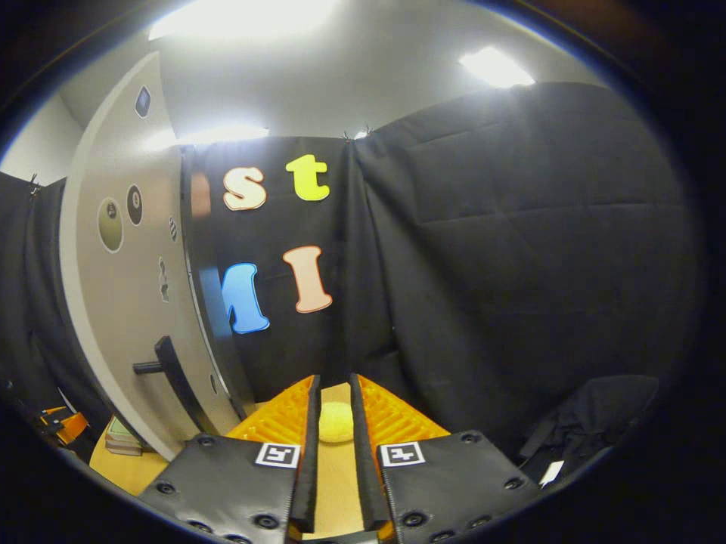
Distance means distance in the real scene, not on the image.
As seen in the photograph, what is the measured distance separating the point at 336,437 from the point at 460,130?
1.728ft

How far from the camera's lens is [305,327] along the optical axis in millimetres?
382

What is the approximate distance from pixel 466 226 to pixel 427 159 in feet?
0.48

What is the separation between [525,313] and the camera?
27.5 centimetres

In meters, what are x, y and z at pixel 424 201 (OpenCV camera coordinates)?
(0.101, -0.128, 0.366)

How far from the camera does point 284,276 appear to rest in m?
0.37

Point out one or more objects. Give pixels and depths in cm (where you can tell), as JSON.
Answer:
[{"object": "stacked books", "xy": [121, 438]}, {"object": "fuzzy round yellow ball", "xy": [335, 421], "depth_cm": 23.6}]

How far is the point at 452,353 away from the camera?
1.173 feet

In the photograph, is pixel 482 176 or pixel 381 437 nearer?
pixel 381 437

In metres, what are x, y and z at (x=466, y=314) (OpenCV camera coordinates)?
(0.160, 0.072, 0.342)

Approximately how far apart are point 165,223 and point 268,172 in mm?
328

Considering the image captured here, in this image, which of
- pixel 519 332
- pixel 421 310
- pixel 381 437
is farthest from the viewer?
pixel 421 310

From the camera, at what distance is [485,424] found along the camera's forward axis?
0.31m

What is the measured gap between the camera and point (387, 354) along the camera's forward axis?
0.43 m

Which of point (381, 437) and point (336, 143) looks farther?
point (336, 143)

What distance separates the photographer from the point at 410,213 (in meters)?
0.39

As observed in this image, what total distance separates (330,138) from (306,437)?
21.76 inches

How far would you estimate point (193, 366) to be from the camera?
3.83 inches
